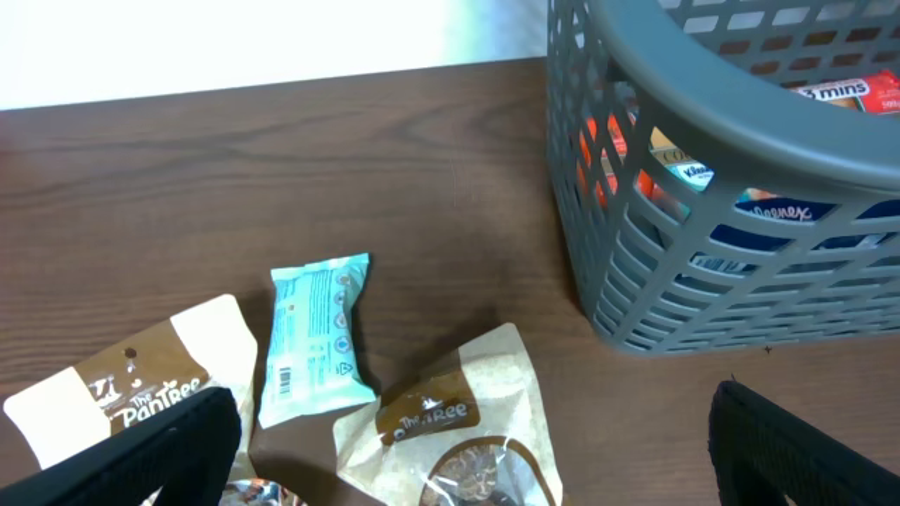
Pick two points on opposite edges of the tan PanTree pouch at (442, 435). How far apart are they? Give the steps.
Physical size ≈ 14.4 cm
Edge pixels: (338, 461), (543, 411)
Size in the image = √((543 − 338)² + (461 − 411)²) = 211 px
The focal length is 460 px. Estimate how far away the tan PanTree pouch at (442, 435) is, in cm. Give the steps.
Depth = focal length × physical size / size in the image = 460 × 14.4 / 211 = 31.4 cm
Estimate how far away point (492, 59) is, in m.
0.542
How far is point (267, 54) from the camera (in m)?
0.514
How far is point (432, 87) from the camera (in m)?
0.525
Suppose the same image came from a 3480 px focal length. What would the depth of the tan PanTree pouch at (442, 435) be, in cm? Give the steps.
Depth = focal length × physical size / size in the image = 3480 × 14.4 / 211 = 237.5 cm
